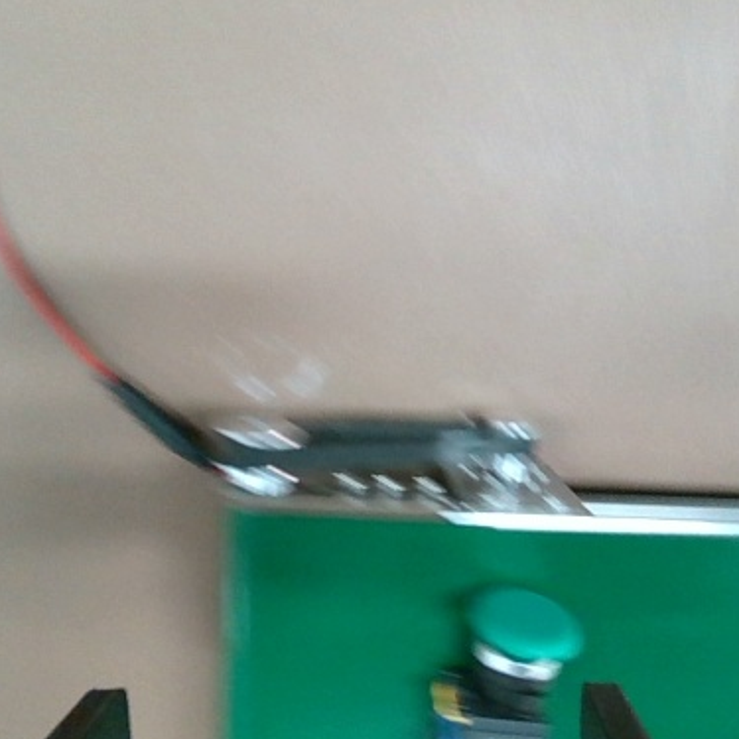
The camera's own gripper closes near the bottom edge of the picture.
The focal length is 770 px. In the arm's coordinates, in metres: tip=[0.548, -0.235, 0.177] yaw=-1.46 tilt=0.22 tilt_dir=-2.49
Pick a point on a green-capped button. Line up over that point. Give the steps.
Green-capped button: pixel (523, 623)
Going straight down, the gripper lands at: (341, 499)
Error right in the picture ~ 0.066 m
Error up in the picture ~ -0.050 m
Picture right, in the arm's axes = (cos(yaw), sin(yaw)) = (cos(-1.46), sin(-1.46)) = (0.111, -0.994)
Picture up, in the arm's axes = (-sin(yaw), cos(yaw)) = (0.994, 0.111)
Move = error right * picture right + error up * picture up = 0.066 * (0.111, -0.994) + (-0.050) * (0.994, 0.111) = (-0.042, -0.071) m
Goal = tip + move = (0.548, -0.235) + (-0.042, -0.071) = (0.506, -0.306) m
Distance to move = sqrt((-0.042)**2 + (-0.071)**2) = 0.082 m
Lined up before the move (within 0.02 m)? 0.082 >= 0.02, so no
